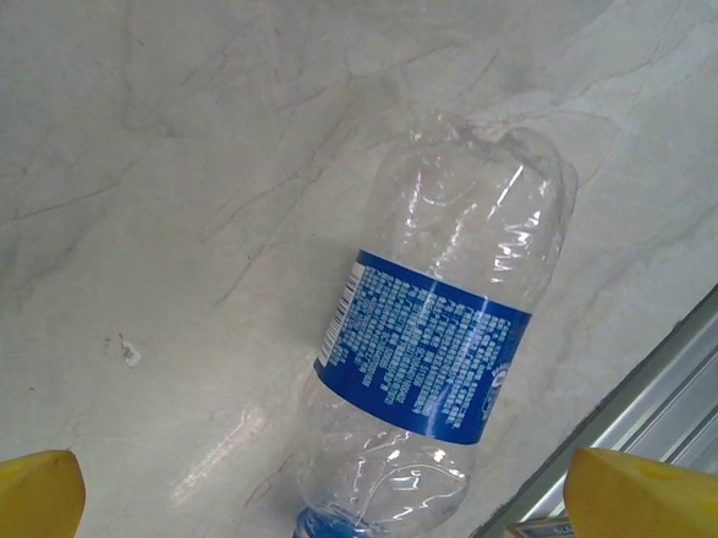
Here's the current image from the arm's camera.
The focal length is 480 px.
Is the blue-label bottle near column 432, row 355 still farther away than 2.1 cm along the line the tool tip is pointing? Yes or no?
yes
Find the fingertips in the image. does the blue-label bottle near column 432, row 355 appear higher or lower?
In the image, the blue-label bottle near column 432, row 355 appears higher than the fingertips.
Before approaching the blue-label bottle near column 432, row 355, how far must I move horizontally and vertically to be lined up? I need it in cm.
I'd say 2.9 cm to the right and 0.2 cm up.
